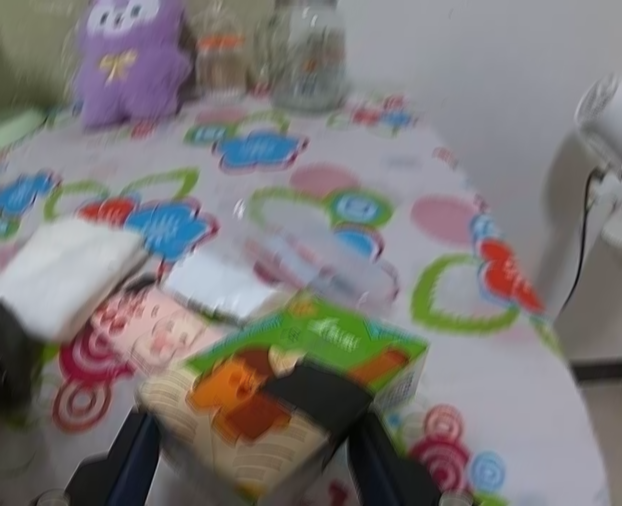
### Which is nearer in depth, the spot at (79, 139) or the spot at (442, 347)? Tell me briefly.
the spot at (442, 347)

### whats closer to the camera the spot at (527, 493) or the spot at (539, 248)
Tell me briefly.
the spot at (527, 493)

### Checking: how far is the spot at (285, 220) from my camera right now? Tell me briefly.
24.5 cm from the camera.

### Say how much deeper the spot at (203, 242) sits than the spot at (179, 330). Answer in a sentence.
Depth difference is 7.3 cm.

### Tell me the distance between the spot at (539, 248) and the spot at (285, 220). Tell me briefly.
Just about 67.3 cm.

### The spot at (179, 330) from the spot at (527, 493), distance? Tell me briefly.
Straight line: 16.9 cm.

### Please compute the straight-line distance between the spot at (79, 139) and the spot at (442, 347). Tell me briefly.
Best guess: 43.1 cm.

